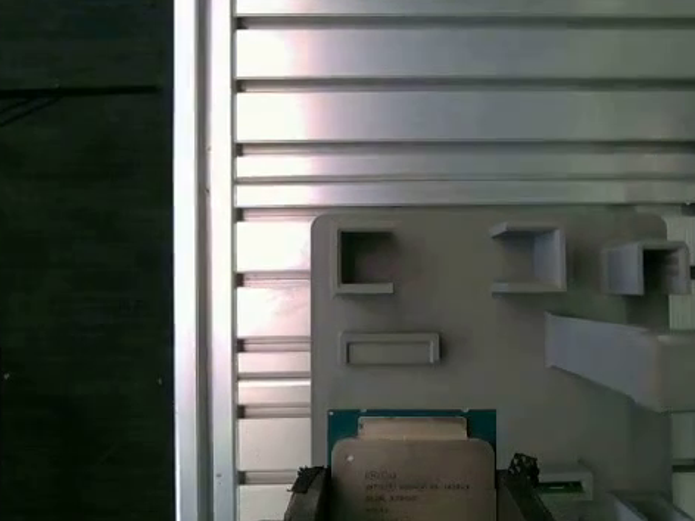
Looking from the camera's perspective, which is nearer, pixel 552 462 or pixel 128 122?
pixel 552 462

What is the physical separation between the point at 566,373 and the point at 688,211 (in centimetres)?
12.9

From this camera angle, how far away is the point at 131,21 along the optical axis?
122.8 centimetres

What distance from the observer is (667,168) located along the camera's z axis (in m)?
0.354

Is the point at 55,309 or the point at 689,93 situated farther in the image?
the point at 55,309

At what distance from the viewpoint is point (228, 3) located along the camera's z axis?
0.363 meters

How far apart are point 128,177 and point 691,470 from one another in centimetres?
113.0

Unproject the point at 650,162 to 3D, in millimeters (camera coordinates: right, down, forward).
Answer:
(189, -61, 354)

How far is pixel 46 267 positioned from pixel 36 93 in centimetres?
34.8

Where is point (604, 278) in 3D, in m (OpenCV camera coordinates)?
(0.155, 0.011, 0.343)

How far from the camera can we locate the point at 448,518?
14.8 cm

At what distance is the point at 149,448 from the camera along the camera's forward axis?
1188 mm

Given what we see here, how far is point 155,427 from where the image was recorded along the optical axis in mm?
1189

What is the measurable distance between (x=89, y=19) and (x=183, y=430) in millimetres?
1153

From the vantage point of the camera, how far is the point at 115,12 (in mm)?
1230

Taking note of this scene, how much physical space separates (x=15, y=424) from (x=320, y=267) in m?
1.120

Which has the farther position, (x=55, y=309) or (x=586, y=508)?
(x=55, y=309)

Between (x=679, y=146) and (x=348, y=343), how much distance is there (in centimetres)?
24.1

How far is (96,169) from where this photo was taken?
3.999 feet

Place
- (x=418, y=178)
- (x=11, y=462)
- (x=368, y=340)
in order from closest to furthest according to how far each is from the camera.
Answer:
(x=368, y=340) → (x=418, y=178) → (x=11, y=462)

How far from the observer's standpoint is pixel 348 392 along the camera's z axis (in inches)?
13.59

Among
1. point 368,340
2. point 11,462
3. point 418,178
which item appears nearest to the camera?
point 368,340

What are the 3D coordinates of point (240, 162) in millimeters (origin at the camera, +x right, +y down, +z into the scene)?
(-65, -60, 362)
